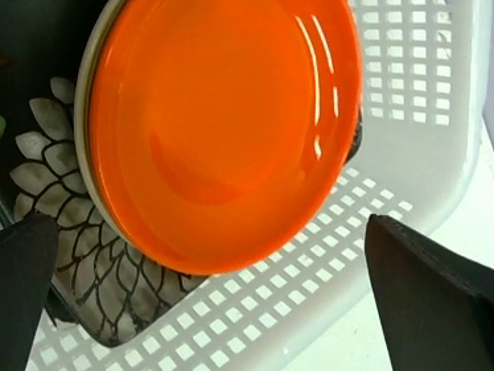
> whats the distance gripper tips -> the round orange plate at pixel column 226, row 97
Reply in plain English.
The distance separating the round orange plate at pixel column 226, row 97 from the fingertips is 93 mm.
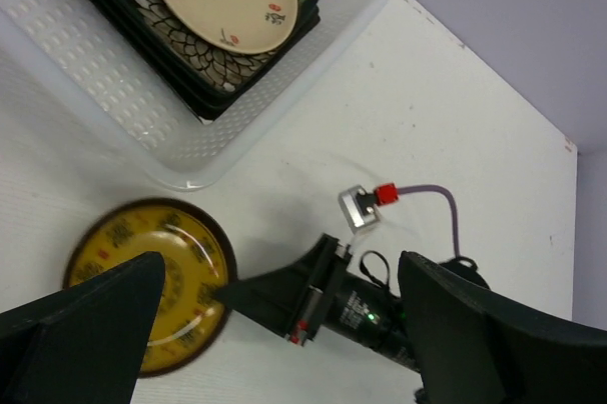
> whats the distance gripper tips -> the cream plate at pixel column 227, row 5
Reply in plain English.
The distance separating the cream plate at pixel column 227, row 5 from the fingertips is 298 mm.
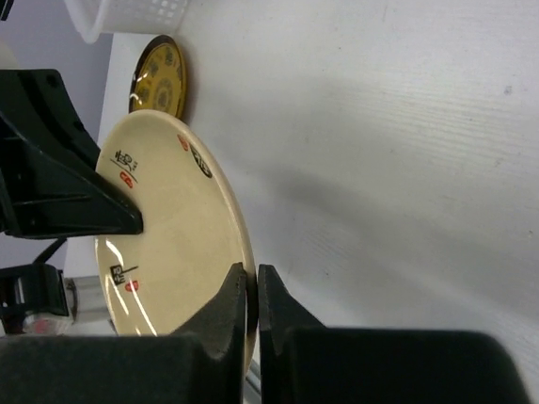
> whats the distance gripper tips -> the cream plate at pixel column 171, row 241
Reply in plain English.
The distance separating the cream plate at pixel column 171, row 241 from the fingertips is 75 mm.
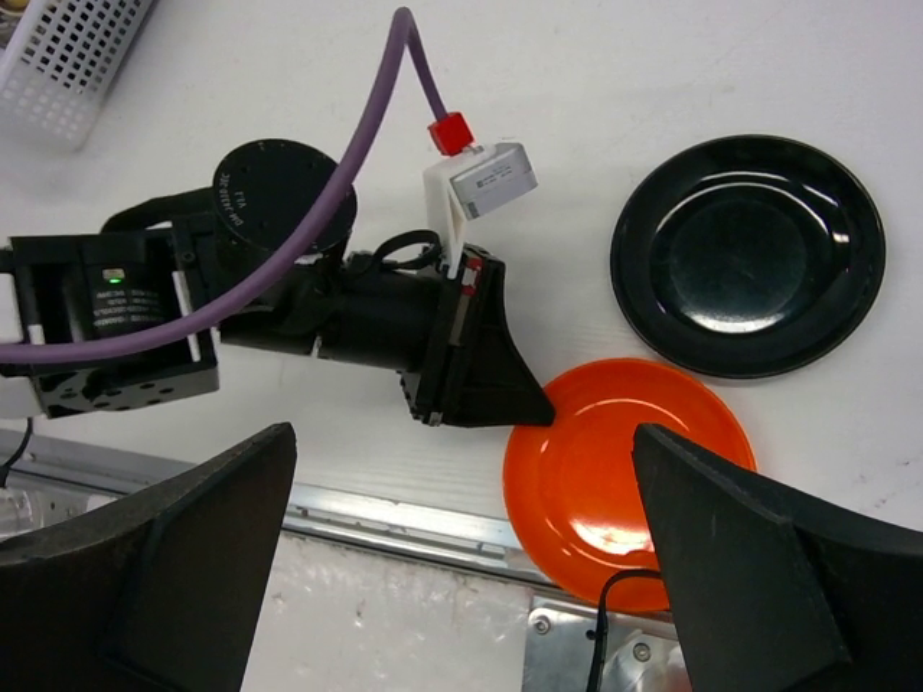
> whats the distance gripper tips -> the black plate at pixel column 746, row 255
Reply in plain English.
The distance separating the black plate at pixel column 746, row 255 from the fingertips is 269 mm.
